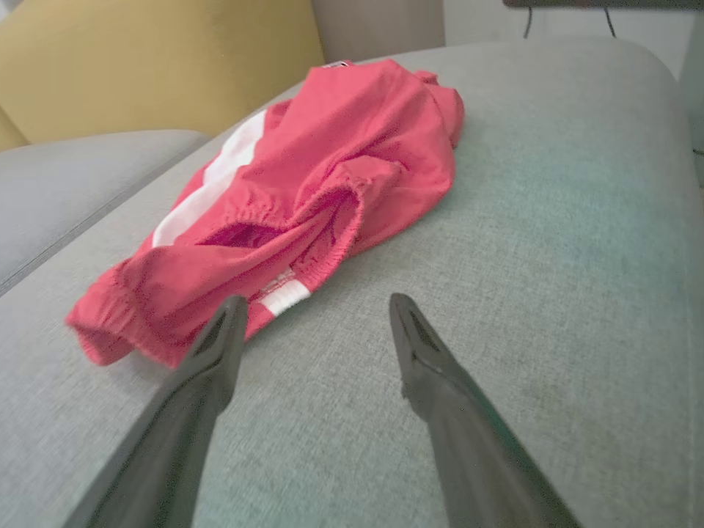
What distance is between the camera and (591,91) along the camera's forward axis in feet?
1.041

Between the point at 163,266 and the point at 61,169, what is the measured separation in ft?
2.159

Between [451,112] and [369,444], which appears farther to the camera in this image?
[451,112]

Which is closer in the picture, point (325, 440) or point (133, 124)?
point (325, 440)

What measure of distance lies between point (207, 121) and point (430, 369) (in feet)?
2.491

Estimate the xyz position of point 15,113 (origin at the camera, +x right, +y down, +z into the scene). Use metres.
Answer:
(-1.134, -0.515, 1.087)

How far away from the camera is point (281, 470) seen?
0.128 metres

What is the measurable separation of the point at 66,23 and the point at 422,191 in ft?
3.079

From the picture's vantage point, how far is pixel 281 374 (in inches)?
6.18

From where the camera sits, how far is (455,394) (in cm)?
7.0

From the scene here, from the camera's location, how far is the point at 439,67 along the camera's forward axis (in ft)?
1.405

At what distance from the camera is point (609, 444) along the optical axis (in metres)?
0.130

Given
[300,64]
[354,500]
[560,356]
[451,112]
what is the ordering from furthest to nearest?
[300,64] > [451,112] > [560,356] > [354,500]

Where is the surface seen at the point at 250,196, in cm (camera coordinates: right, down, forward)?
(-5.5, -3.7, 19.0)

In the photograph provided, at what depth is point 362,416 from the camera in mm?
141

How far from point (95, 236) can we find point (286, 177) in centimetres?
22.4

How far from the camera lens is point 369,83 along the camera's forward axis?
0.229m

